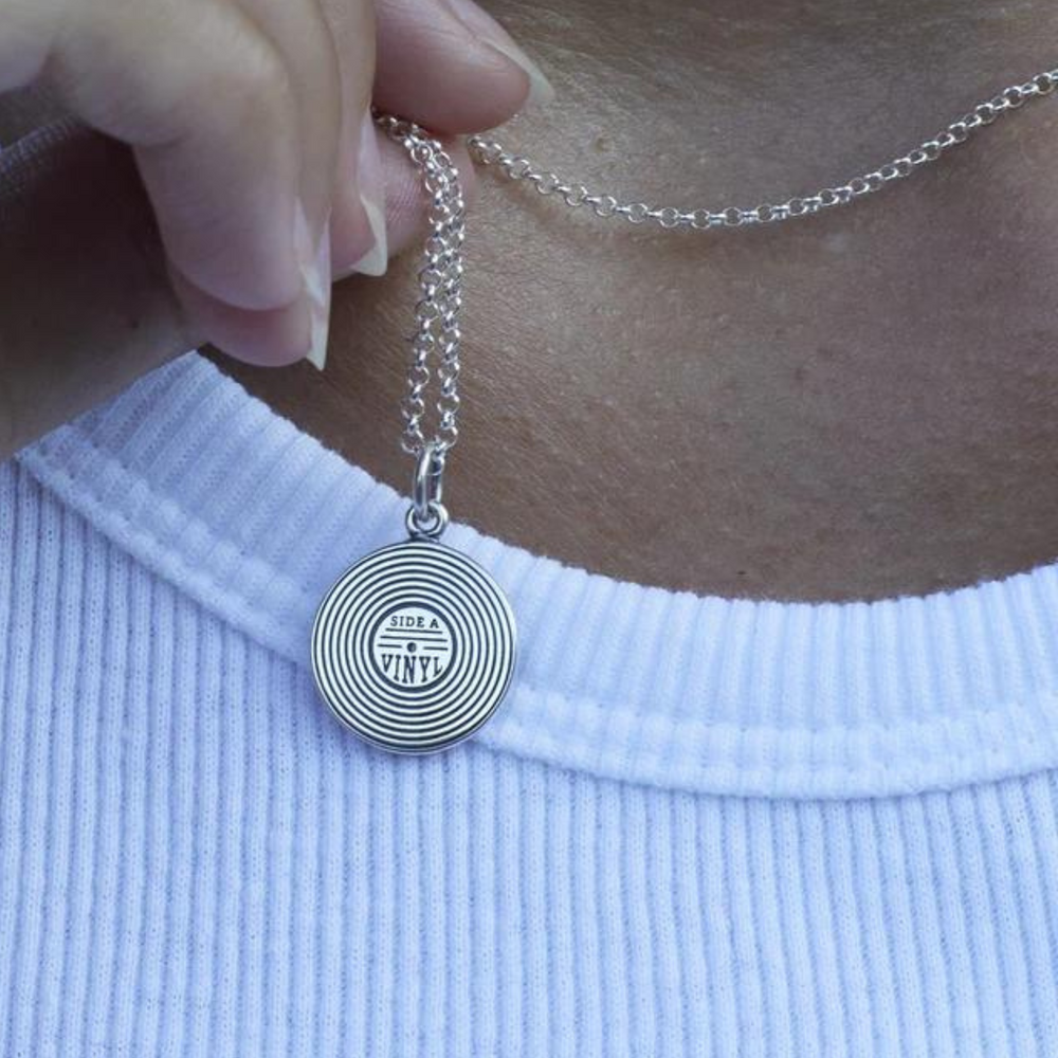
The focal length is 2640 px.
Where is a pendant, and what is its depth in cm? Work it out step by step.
Position in the image: (414, 644)
Edge pixels: (397, 750), (437, 503)
Size in pixels = sqrt((437 - 397)^2 + (750 - 503)^2) = 250 px
True size: about 2.2 cm
Distance from the camera = focal length * true size / size in pixels = 2640 * 2.2 / 250 = 23.2 cm
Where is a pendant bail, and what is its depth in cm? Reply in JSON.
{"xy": [427, 494], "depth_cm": 24.1}
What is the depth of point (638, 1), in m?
0.27
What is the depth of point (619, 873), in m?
0.23
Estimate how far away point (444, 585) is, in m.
0.24
